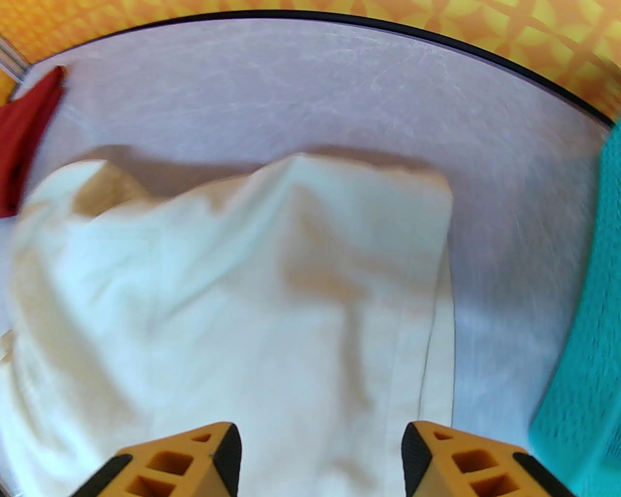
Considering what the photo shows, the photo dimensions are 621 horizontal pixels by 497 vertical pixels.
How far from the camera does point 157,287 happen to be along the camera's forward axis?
211 mm

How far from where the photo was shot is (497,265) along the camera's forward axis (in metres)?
0.20

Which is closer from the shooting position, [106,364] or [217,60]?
[106,364]

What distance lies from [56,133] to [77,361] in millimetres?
259

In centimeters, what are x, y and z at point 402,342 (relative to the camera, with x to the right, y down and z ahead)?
(5.6, 4.8, 19.4)

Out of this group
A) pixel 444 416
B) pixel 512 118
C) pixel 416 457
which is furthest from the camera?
pixel 512 118

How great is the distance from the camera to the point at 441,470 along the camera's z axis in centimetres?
5.9

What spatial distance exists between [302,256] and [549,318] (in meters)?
0.19

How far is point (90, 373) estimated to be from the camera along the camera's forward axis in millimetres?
204

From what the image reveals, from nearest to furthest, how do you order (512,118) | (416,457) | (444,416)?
(416,457) → (444,416) → (512,118)

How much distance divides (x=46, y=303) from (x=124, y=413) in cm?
13.0

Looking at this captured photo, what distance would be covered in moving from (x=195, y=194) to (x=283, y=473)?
7.93 inches

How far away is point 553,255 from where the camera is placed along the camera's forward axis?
0.19m

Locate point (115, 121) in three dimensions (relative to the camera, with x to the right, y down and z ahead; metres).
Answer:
(-0.190, -0.139, 0.245)

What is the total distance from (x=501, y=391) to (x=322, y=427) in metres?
0.12

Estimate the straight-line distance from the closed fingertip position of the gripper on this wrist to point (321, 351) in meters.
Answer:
0.11

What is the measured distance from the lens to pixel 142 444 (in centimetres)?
6.5

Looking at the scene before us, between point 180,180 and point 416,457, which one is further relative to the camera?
point 180,180

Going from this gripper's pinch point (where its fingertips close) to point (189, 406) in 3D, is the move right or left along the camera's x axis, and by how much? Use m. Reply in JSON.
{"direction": "left", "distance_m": 0.086}

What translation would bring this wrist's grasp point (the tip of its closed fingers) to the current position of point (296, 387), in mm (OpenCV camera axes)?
(-12, 27, 104)

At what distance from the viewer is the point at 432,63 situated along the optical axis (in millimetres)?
228

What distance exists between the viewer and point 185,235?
0.704 ft

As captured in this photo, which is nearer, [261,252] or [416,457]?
[416,457]

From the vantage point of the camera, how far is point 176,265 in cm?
21.2

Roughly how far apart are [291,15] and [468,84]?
18.6 cm

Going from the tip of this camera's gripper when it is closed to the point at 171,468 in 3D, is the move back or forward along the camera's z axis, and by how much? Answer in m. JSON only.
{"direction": "back", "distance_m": 0.021}

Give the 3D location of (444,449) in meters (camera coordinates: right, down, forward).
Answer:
(0.034, 0.047, 0.069)
